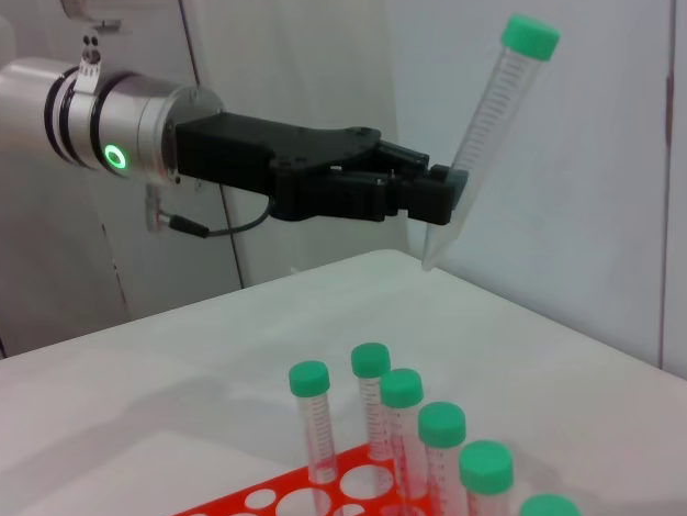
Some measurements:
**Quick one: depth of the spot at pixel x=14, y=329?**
The camera is 2352 millimeters from the spot at pixel x=14, y=329.

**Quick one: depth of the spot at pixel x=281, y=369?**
The camera is 623 millimeters from the spot at pixel x=281, y=369.

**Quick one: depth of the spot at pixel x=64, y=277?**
The camera is 2342 millimeters from the spot at pixel x=64, y=277.

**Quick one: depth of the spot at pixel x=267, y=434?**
The camera is 528 millimeters from the spot at pixel x=267, y=434.

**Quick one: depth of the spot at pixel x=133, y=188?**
The camera is 2258 millimeters from the spot at pixel x=133, y=188.

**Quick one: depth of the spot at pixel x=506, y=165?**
The camera is 666 millimeters from the spot at pixel x=506, y=165.

